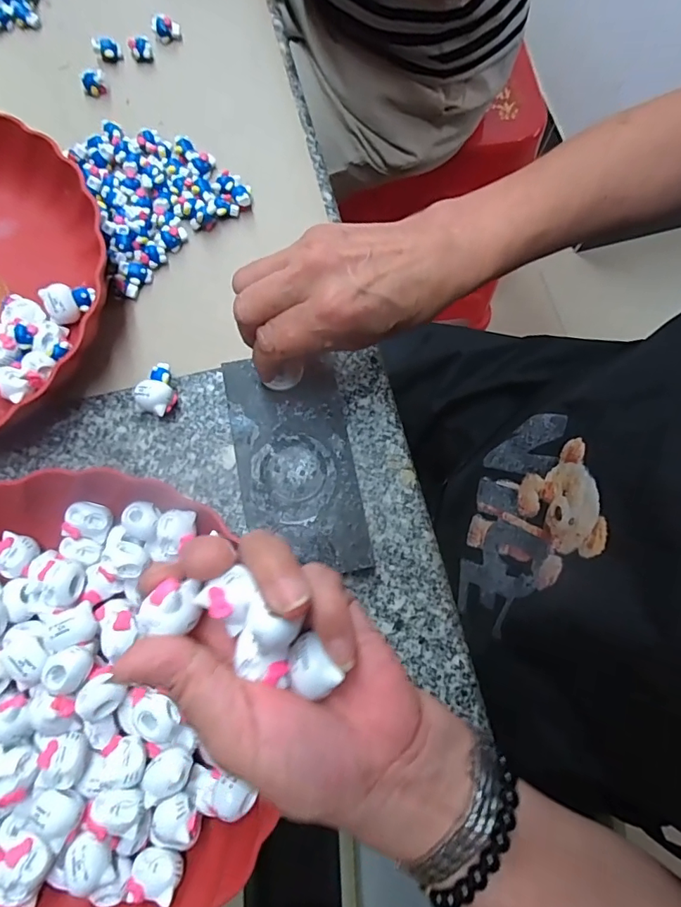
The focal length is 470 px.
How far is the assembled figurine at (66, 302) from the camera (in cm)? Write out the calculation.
Edges: (37, 295), (95, 295)
Physical size ~ 4.1 cm
Apparent size = 95 - 37 = 58 px
Distance from the camera = focal length * physical size / apparent size = 470 * 4.1 / 58 = 33.2 cm
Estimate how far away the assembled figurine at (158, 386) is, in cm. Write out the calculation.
Edges: (160, 362), (160, 417)
Physical size ~ 3.7 cm
Apparent size = 417 - 362 = 55 px
Distance from the camera = focal length * physical size / apparent size = 470 * 3.7 / 55 = 31.6 cm
